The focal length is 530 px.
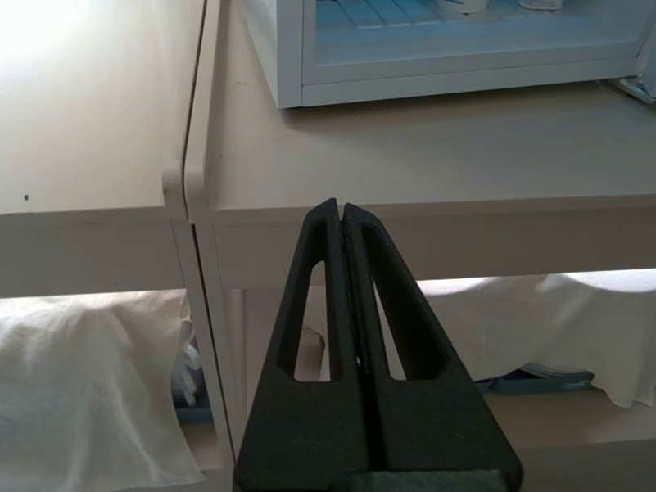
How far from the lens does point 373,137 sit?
46.7cm

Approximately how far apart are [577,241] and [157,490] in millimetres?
637

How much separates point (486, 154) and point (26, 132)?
394 millimetres

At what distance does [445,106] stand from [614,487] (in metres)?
0.787

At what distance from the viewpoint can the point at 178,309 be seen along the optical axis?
687 mm

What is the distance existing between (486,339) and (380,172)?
0.397 metres

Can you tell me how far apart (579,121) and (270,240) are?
0.998 feet

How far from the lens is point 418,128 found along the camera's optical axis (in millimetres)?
483

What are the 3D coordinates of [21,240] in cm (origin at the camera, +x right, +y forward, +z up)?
(-23.3, 39.2, 0.4)

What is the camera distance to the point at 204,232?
407 mm

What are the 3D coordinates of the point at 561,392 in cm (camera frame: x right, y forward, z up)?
(35.6, 85.1, -22.6)

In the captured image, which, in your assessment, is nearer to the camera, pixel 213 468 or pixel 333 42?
pixel 333 42

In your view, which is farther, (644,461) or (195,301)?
(644,461)

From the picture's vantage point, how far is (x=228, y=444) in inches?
26.61

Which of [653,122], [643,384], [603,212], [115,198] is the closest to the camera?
[115,198]

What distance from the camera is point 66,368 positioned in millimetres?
663

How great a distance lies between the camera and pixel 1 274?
16.34 inches

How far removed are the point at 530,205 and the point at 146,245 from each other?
30.1 centimetres

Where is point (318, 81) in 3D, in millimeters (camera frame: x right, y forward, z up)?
(-10, 459, 140)

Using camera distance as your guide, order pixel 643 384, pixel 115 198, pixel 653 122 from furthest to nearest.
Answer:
pixel 643 384 → pixel 653 122 → pixel 115 198

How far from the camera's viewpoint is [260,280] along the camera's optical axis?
455 millimetres

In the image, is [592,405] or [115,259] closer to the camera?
[115,259]

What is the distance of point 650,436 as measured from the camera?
81.8cm
